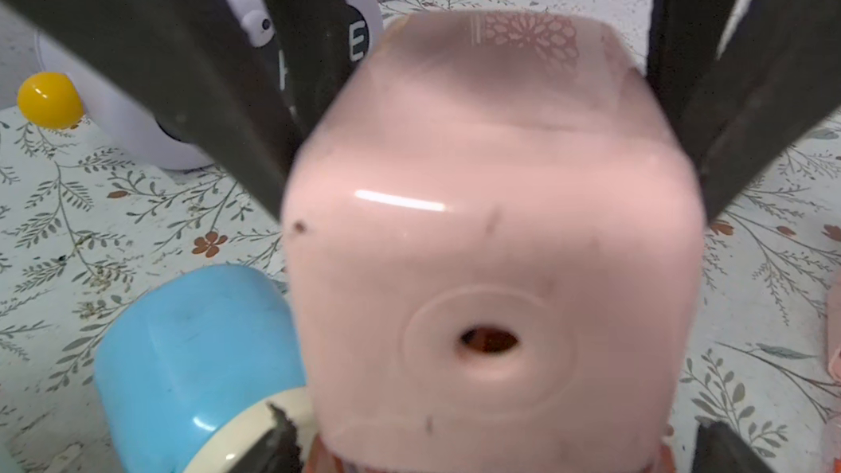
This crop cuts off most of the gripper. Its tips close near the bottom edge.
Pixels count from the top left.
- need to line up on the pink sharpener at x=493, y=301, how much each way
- 1mm left; 46mm up
